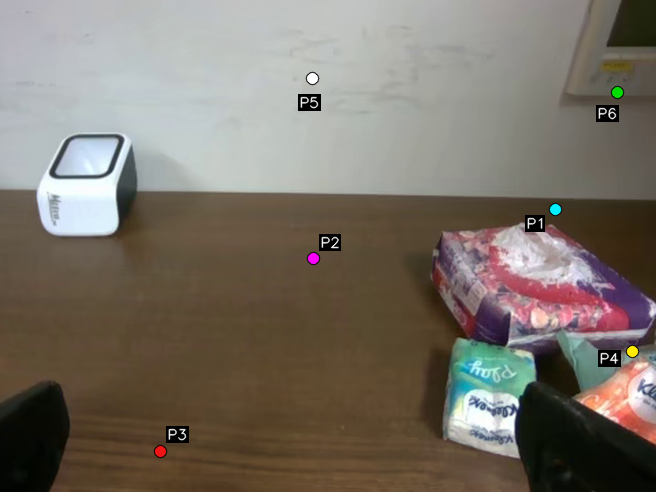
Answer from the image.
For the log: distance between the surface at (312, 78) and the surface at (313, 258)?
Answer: Just about 9.2 inches.
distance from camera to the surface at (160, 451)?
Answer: Estimated at 10.5 inches.
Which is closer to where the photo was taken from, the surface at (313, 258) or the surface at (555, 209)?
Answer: Going with the surface at (313, 258).
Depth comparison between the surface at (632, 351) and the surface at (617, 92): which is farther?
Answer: The surface at (617, 92), it's more distant.
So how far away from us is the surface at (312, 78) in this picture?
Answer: Somewhere near 21.6 inches.
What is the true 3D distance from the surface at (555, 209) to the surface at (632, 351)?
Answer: The distance is about 13.2 inches.
